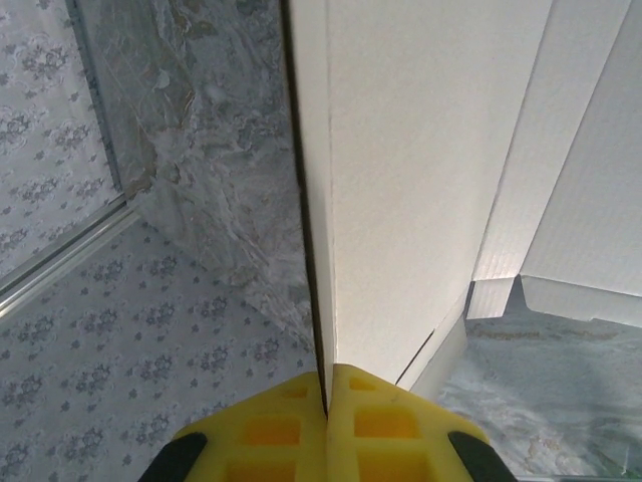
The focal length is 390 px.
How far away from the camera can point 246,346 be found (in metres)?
0.657

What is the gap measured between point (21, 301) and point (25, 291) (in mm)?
16

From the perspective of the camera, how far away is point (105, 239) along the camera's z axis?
0.674 metres

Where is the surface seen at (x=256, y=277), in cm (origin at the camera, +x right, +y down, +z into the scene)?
(-9.5, 5.2, 56.3)

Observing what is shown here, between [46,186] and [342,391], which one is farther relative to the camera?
[46,186]

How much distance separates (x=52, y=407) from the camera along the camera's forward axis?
1.782ft

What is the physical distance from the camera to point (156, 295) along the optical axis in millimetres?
658

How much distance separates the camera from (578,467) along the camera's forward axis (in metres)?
0.422

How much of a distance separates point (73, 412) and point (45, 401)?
0.136 ft

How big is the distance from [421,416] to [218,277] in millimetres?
609

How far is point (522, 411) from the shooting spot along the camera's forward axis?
41.0 centimetres

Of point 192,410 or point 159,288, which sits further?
point 159,288

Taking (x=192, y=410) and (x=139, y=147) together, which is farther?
(x=192, y=410)

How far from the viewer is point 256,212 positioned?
44.4cm

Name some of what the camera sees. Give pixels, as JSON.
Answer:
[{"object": "paper box", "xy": [421, 151]}]

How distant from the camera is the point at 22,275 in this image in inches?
23.33

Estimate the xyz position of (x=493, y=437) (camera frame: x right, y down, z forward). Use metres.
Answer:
(0.213, 0.244, 0.485)

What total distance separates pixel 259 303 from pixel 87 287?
0.283 meters
